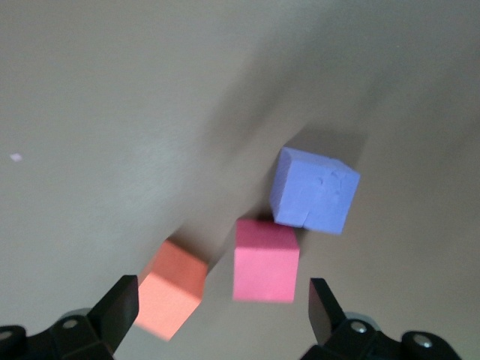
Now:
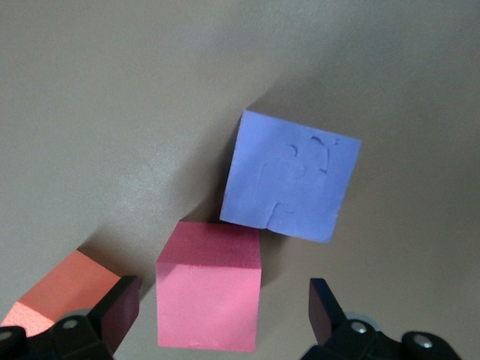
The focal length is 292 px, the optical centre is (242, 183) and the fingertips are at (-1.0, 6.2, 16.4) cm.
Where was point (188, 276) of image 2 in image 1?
[253, 255]
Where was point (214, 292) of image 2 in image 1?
[271, 265]
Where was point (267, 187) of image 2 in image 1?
[304, 202]
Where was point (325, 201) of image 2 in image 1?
[338, 210]
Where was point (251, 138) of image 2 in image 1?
[296, 174]
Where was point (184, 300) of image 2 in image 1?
[253, 270]
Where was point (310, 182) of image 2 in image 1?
[329, 199]
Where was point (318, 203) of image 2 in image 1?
[334, 212]
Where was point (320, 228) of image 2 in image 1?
[335, 226]
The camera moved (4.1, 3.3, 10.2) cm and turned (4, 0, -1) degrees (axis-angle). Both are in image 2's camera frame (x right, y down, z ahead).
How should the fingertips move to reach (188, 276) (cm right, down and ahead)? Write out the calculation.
In image 1: (253, 255)
Lens distortion: small
Corrected for the turn = (253, 255) rotated by (-4, 0, 1) degrees = (252, 277)
Shift in x = 252 - 188 = 64 px
Pixels from centre = 252 - 242 = 10 px
Depth = (focal length × move right - pixels from centre × move ahead) / shift = (292 × 4.1 - 10 × 10.2) / 64 = (1197.2 - 102) / 64 = 1095.2 / 64 = 17.1 cm
Right of the camera = (x - centre x) × depth / focal length = (188 - 242) × 17.1 / 292 = -3.2 cm
Down from the camera = (y - centre y) × depth / focal length = (276 - 183) × 17.1 / 292 = 5.4 cm
From the fingertips = (right, down, depth) - fingertips = (-3.2, 5.4, 17.1) - (-1.0, 6.2, 16.4) = (-2.2, -0.8, 0.7) cm
Between the fingers? maybe
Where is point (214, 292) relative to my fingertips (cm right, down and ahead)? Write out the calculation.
In image 1: (271, 265)
Lens distortion: small
Corrected for the turn = (271, 265) rotated by (-4, 0, 1) degrees = (270, 288)
Shift in x = 270 - 214 = 56 px
Pixels from centre = 270 - 242 = 28 px
Depth = (focal length × move right - pixels from centre × move ahead) / shift = (292 × 4.1 - 28 × 10.2) / 56 = (1197.2 - 285.6) / 56 = 911.6 / 56 = 16.3 cm
Right of the camera = (x - centre x) × depth / focal length = (214 - 242) × 16.3 / 292 = -1.6 cm
Down from the camera = (y - centre y) × depth / focal length = (292 - 183) × 16.3 / 292 = 6.1 cm
From the fingertips = (right, down, depth) - fingertips = (-1.6, 6.1, 16.3) - (-1.0, 6.2, 16.4) = (-0.6, -0.1, -0.1) cm
Between the fingers? yes
